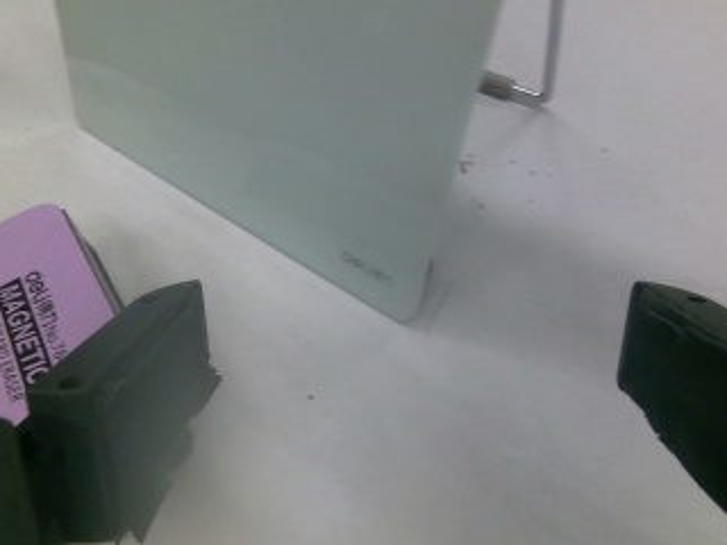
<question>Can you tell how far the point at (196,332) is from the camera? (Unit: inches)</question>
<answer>Approximately 3.6 inches.</answer>
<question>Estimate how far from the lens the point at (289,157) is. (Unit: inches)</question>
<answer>Approximately 6.8 inches.</answer>
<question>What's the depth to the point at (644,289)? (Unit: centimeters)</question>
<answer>Approximately 8.9 centimeters.</answer>
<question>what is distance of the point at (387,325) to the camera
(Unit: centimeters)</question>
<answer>Approximately 17.3 centimeters.</answer>
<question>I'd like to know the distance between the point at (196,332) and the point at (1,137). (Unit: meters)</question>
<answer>Approximately 0.247 meters.</answer>
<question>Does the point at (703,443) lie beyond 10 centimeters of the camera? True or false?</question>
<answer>False.</answer>
